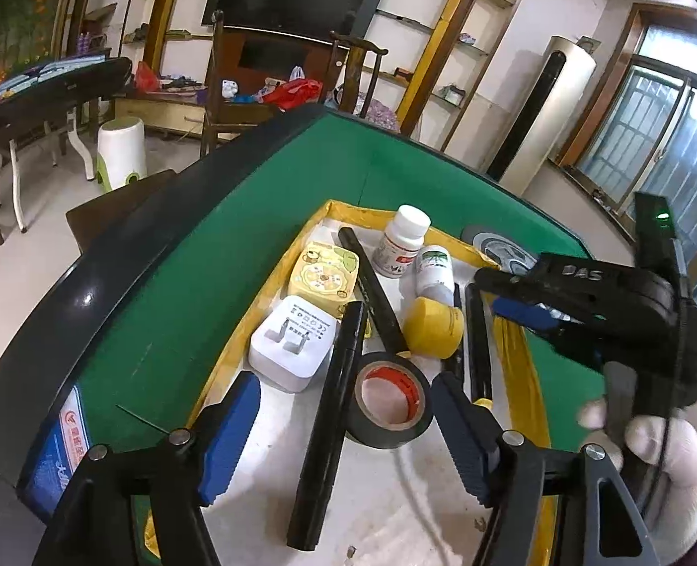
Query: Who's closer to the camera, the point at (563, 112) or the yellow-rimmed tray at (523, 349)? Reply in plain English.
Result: The yellow-rimmed tray at (523, 349).
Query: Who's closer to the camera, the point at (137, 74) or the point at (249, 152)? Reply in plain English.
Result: The point at (249, 152).
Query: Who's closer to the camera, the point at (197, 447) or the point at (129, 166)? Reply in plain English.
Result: The point at (197, 447).
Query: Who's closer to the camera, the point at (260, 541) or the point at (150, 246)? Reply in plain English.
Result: The point at (260, 541).
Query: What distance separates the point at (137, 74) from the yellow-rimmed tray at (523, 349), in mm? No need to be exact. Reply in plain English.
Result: Approximately 2826 millimetres.
